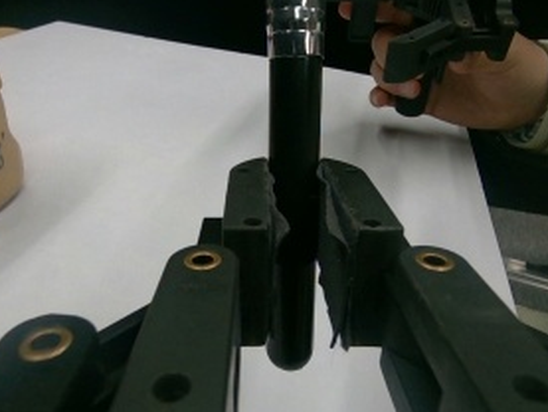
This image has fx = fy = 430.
The distance between the lens and the pen at [293, 175] is 9.4 cm.
Relative to the point at [483, 98], the point at [380, 111] is further back by 8.4 cm.
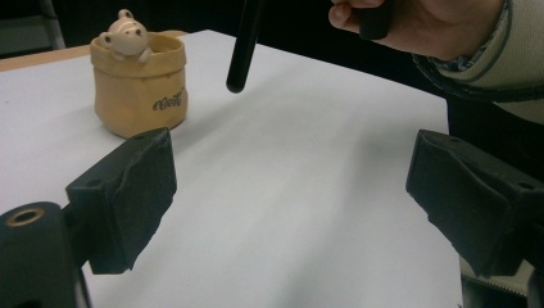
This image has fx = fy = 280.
The distance between the lens and the point at [225, 117] is 32.1 cm.
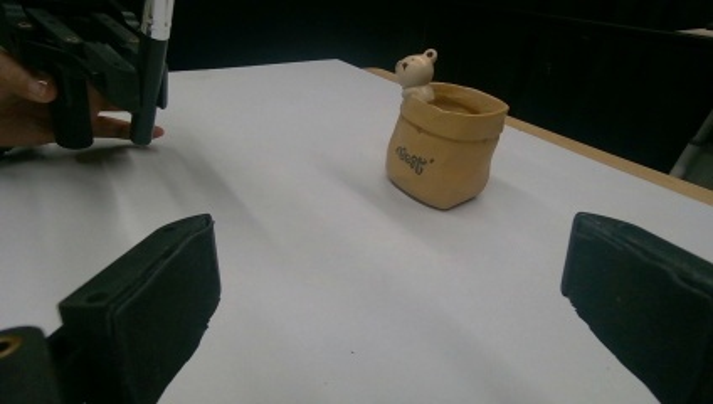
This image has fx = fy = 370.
The distance between the lens and the point at [248, 369] is 16.3 cm.
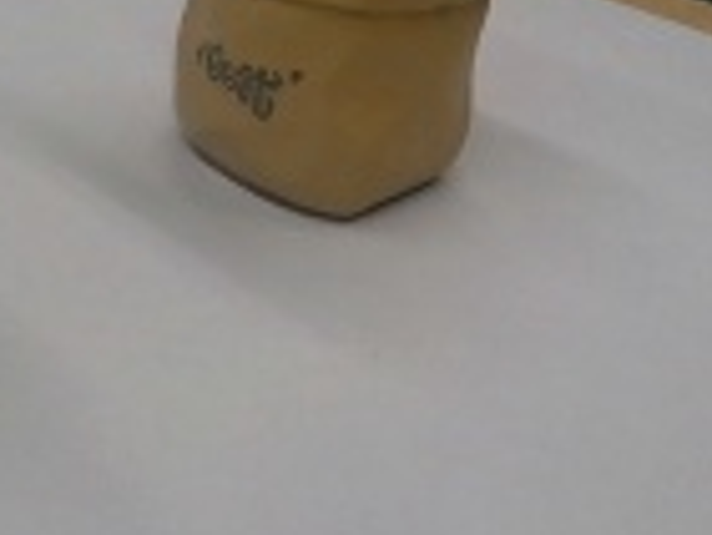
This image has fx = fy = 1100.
The distance between the lens and the point at [164, 532] is 19.8 cm.
